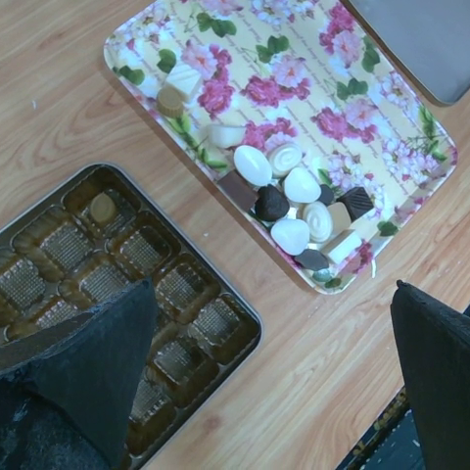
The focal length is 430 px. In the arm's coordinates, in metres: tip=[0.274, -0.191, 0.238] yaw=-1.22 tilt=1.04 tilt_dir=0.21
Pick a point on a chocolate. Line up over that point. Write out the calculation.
Chocolate: pixel (271, 204)
Going straight down, the gripper lands at: (212, 290)
Error right in the image ≈ 0.049 m
Error up in the image ≈ 0.076 m
Image right, in the arm's axes = (cos(yaw), sin(yaw)) = (cos(-1.22), sin(-1.22)) = (0.344, -0.939)
Image up, in the arm's axes = (-sin(yaw), cos(yaw)) = (0.939, 0.344)
Move = error right * image right + error up * image up = 0.049 * (0.344, -0.939) + 0.076 * (0.939, 0.344) = (0.088, -0.020) m
Target = tip + move = (0.274, -0.191) + (0.088, -0.020) = (0.362, -0.211) m
Length of the move = sqrt(0.088^2 + (-0.020)^2) = 0.090 m
Already lined up (within 0.02 m)? 0.090 >= 0.02, so no
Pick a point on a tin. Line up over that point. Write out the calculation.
Tin: pixel (30, 284)
Going straight down, the gripper lands at: (212, 290)
Error right in the image ≈ -0.138 m
Error up in the image ≈ 0.003 m
Image right, in the arm's axes = (cos(yaw), sin(yaw)) = (cos(-1.22), sin(-1.22)) = (0.344, -0.939)
Image up, in the arm's axes = (-sin(yaw), cos(yaw)) = (0.939, 0.344)
Move = error right * image right + error up * image up = -0.138 * (0.344, -0.939) + 0.003 * (0.939, 0.344) = (-0.045, 0.131) m
Target = tip + move = (0.274, -0.191) + (-0.045, 0.131) = (0.229, -0.060) m
Length of the move = sqrt((-0.045)^2 + 0.131^2) = 0.139 m
Already lined up (within 0.02 m)? 0.139 >= 0.02, so no
